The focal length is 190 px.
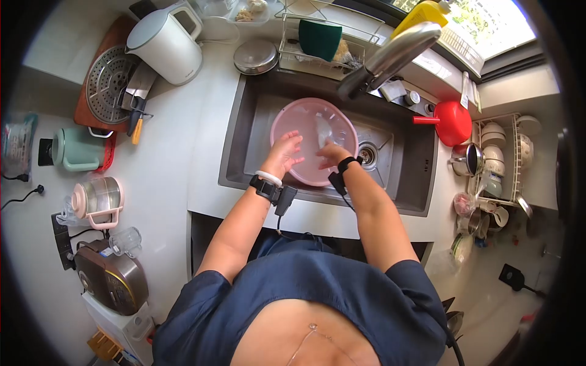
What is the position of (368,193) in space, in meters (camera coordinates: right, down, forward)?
(0.176, 0.033, 0.372)

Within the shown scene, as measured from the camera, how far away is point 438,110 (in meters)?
0.502

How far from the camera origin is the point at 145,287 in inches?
18.67

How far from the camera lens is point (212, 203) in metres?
0.530

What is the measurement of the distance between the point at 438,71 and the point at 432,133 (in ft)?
1.068

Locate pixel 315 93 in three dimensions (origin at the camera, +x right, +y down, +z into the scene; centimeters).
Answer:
(10.7, -30.1, 61.9)

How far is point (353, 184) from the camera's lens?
0.428 m

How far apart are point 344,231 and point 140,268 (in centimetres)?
74.1

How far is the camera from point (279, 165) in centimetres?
41.3

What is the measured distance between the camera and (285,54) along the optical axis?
1.505 ft

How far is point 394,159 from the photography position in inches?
29.28

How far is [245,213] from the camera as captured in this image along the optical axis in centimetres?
36.7

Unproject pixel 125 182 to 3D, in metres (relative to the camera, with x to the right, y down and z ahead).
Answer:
(-0.628, 0.018, 0.537)

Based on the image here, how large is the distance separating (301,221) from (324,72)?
44.9 centimetres

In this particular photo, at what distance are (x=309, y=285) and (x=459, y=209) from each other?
754 mm

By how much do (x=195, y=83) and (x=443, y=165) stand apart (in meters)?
0.954

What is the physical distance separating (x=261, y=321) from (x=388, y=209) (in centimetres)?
28.9

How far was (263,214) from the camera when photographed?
0.391m
